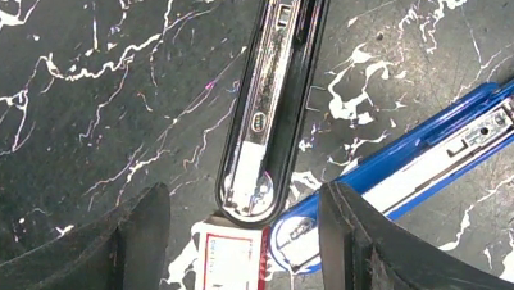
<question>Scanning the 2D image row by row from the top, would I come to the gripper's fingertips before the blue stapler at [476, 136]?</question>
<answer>nope</answer>
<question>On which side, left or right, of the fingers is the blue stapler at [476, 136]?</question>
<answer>right</answer>
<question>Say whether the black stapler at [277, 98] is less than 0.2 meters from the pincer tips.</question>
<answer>yep</answer>
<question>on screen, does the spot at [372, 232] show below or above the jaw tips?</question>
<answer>below</answer>
